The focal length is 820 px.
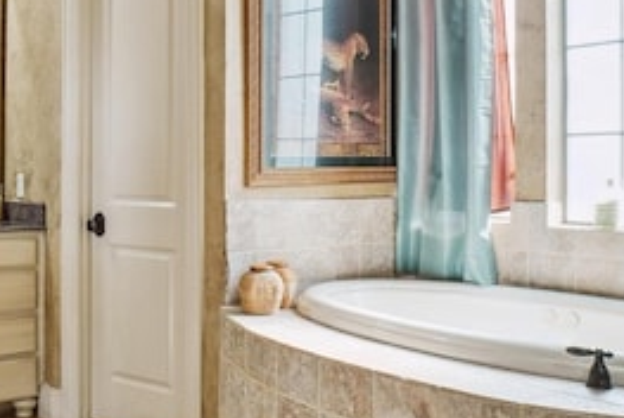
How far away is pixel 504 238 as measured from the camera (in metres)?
3.48

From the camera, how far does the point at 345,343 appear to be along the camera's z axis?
2487 mm

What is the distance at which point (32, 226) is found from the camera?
3558 millimetres

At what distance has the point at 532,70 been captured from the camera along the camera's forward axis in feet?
11.3

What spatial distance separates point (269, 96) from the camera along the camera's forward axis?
10.3 ft

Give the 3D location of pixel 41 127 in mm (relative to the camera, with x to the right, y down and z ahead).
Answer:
(-1224, -371, 3549)

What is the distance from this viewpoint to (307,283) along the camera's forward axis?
3281 millimetres

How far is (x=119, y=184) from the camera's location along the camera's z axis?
132 inches

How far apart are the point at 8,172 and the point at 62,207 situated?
22.1 inches

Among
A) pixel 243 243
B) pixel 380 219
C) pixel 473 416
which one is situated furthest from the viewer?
pixel 380 219

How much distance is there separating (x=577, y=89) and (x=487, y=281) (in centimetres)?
82

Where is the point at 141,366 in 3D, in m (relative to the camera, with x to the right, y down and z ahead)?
(-0.71, 0.65, 3.33)

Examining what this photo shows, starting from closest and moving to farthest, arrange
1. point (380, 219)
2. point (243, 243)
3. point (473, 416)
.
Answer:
1. point (473, 416)
2. point (243, 243)
3. point (380, 219)

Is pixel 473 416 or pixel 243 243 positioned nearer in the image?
pixel 473 416

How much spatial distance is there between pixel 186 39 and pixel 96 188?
79 centimetres

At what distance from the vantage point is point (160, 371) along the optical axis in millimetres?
3279

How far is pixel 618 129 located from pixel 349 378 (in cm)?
165

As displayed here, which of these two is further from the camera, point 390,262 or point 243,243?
point 390,262

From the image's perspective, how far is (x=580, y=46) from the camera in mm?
3383

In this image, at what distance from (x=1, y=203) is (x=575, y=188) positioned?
8.19ft

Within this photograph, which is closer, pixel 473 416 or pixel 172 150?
pixel 473 416

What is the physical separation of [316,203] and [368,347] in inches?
40.1

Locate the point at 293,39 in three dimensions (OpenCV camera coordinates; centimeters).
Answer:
(-8, -66, 320)
